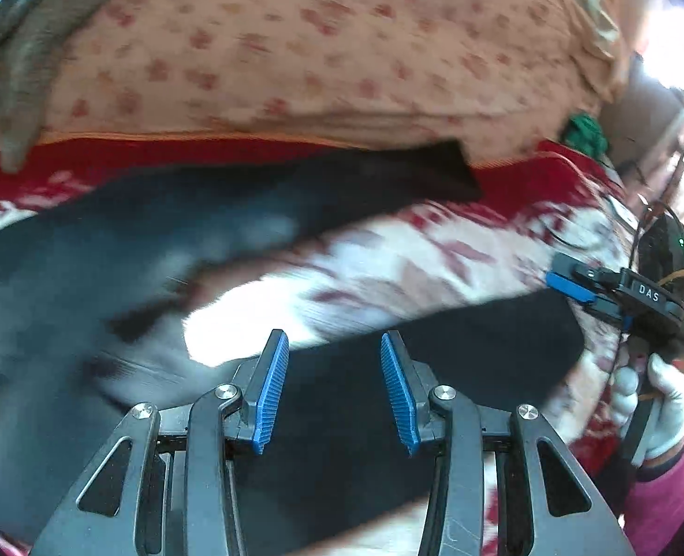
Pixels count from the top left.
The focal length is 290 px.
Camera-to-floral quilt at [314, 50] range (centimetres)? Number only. 26.3
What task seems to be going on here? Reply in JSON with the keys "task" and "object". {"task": "folding or laying out clothing", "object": "black trousers"}
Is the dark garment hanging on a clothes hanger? No, it's lying flat.
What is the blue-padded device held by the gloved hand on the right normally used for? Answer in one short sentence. It is a gripper, used for grasping and moving objects.
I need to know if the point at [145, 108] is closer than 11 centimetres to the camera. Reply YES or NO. NO
